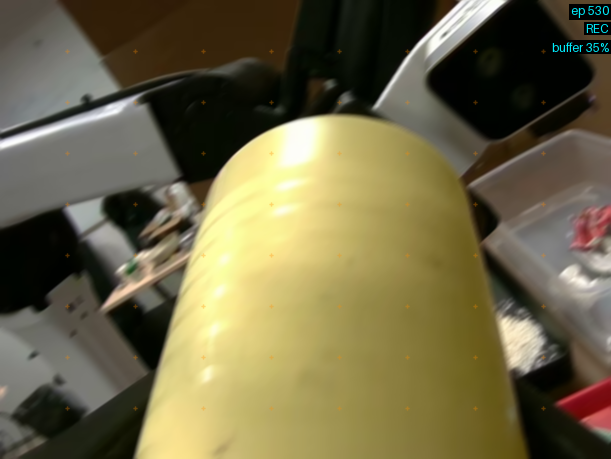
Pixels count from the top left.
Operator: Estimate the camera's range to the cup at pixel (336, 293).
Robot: Its depth is about 5.8 centimeters.
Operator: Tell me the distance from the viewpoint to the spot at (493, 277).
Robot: The depth is 58.1 centimeters.
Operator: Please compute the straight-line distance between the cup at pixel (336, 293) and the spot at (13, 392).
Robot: Estimated: 390.5 centimeters.
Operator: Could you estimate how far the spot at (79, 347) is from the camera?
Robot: About 37.1 centimeters from the camera.
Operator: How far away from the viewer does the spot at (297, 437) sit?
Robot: That's 4.9 centimeters.
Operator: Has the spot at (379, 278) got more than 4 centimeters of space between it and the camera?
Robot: Yep
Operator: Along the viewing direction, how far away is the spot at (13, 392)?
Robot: Roughly 312.1 centimeters from the viewpoint.
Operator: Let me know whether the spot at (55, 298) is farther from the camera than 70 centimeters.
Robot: Nope
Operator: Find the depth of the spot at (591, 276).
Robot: Depth: 47.3 centimeters.
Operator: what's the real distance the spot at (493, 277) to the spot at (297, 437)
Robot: Around 60.0 centimeters.
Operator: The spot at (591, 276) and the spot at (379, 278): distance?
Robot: About 53.3 centimeters apart.
